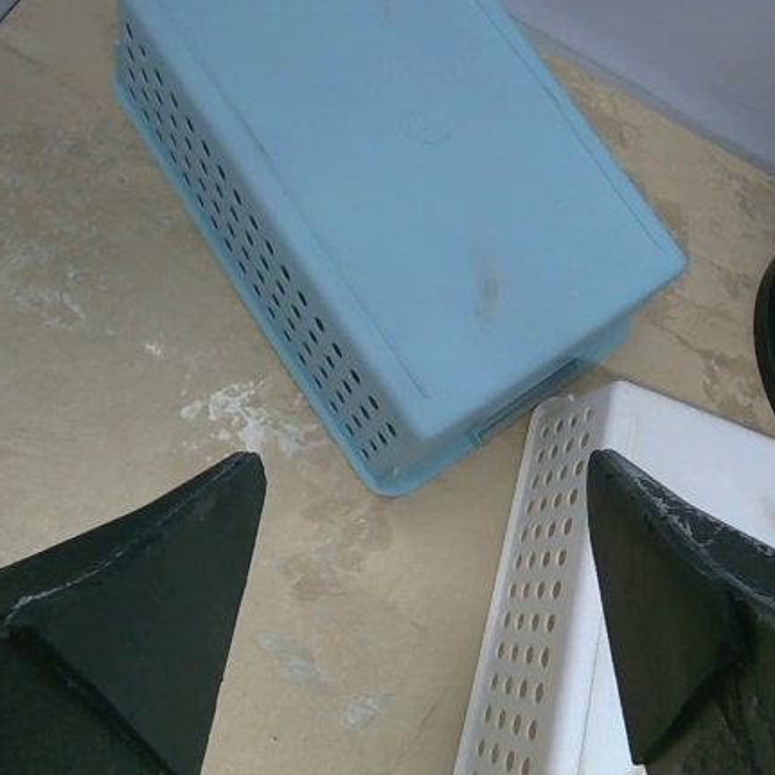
the blue basket seen at (436, 240) ahead of fingertips along the gripper's pointing direction (centimeters): 18.1
the white basket seen at (543, 716) left-right offset relative to the gripper (centimeters; use signs: + is right): 4.2
the white basket seen at (543, 716) distance from viewpoint (centimeters): 29.1
